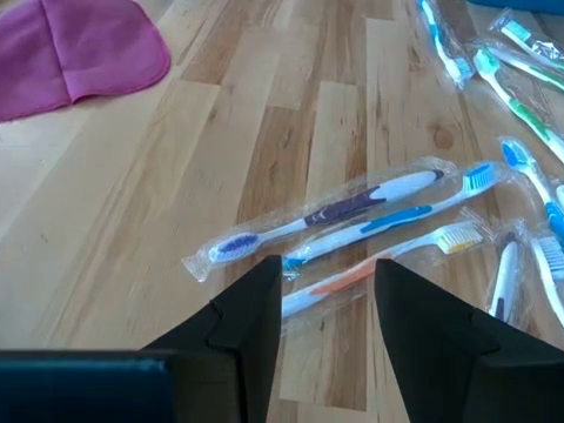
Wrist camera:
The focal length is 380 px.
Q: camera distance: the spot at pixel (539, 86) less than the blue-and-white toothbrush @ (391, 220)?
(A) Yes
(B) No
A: (B)
